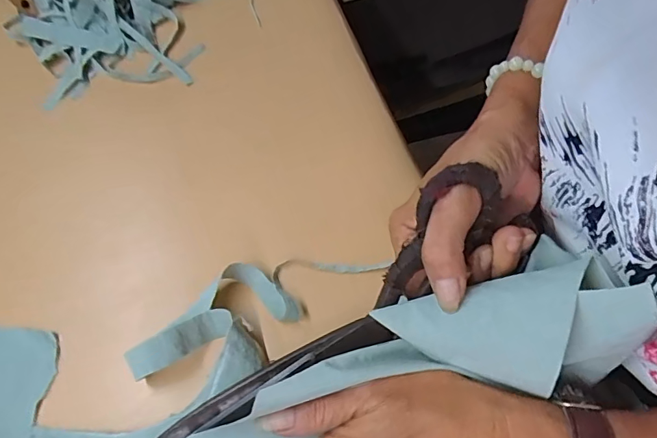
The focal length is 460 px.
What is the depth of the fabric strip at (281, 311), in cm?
28.2
